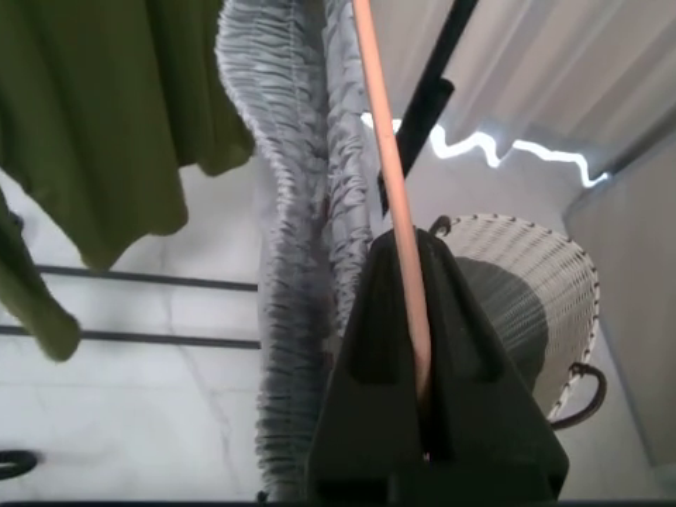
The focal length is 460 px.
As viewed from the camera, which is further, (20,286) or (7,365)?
(7,365)

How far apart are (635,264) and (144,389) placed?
1.309 m

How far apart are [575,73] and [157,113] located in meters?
1.233

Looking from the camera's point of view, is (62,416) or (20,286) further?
(62,416)

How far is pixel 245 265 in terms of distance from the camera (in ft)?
3.826

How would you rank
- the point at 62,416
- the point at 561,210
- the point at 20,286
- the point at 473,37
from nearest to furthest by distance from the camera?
the point at 20,286, the point at 62,416, the point at 473,37, the point at 561,210

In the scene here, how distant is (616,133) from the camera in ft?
4.940

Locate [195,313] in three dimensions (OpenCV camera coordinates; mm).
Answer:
(-329, 138, 1078)

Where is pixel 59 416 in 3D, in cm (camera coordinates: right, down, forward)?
(-54.2, 31.8, 91.8)

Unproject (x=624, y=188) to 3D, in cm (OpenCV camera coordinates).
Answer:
(87.1, -20.0, 131.8)

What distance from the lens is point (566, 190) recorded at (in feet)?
5.151

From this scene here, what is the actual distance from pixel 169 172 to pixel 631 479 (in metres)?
1.279

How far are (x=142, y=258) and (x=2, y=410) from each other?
40.1cm

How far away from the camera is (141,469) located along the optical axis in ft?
2.954

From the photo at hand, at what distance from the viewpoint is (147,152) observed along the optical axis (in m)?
0.579

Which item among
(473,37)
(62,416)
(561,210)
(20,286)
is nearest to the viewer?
(20,286)

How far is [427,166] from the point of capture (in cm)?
146.8

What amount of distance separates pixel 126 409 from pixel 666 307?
132.1 cm

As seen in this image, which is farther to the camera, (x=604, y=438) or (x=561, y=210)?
(x=561, y=210)

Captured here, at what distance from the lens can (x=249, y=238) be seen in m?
1.198

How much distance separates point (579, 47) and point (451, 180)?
517 mm

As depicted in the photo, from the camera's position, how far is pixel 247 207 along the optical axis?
4.057 ft

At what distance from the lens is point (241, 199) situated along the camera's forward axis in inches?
49.16
